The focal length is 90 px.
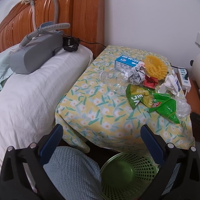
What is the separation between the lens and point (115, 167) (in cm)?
47.5

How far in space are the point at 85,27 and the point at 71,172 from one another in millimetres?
561

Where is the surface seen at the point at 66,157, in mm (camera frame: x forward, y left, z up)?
(185, 81, -135)

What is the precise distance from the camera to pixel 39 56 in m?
0.269

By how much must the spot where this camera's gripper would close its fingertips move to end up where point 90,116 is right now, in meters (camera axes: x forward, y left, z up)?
(0.083, 0.023, -0.002)

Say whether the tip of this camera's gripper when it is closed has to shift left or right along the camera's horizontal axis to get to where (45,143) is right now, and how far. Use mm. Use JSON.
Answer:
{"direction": "left", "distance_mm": 49}

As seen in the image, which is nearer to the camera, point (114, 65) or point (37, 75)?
point (37, 75)

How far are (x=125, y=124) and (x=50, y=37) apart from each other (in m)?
0.409

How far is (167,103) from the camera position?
18.2cm

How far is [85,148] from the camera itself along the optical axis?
0.936 ft

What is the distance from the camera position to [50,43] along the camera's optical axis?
0.303m

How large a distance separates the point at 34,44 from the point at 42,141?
33.8 centimetres

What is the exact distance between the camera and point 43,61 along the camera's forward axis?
11.63 inches

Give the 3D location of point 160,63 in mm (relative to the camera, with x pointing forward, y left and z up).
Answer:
(227, -180, 110)

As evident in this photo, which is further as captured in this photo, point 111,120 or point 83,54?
point 83,54

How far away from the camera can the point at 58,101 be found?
0.243 meters

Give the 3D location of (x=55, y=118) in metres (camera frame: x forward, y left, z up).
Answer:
(0.230, 0.118, -0.050)

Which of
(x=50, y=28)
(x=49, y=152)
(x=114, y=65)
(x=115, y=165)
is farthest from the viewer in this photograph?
(x=115, y=165)

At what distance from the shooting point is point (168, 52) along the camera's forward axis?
0.445 m

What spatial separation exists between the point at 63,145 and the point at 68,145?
0.066 feet

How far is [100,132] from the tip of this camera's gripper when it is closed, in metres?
0.094

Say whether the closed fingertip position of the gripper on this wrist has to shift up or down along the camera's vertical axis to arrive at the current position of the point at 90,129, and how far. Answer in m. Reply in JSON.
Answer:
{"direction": "down", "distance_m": 0.037}

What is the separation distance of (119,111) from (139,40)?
20.23 inches

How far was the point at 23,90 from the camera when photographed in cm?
19.6

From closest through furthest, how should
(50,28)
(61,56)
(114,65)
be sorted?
(50,28) → (61,56) → (114,65)

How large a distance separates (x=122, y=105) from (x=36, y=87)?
232 mm

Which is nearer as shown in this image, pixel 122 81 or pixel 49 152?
pixel 49 152
